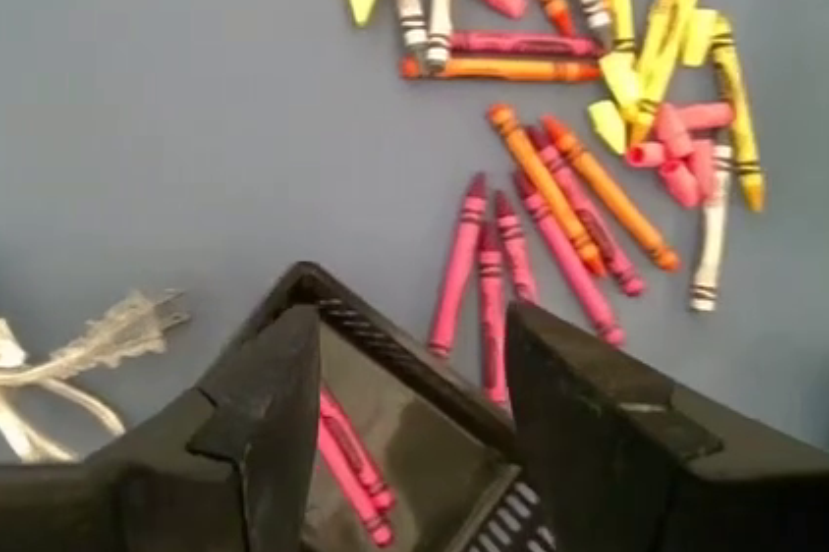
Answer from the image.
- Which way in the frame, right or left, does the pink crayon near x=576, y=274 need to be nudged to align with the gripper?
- left
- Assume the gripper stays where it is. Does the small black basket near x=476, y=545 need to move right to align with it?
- no
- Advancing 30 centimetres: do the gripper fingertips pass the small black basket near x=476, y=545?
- yes
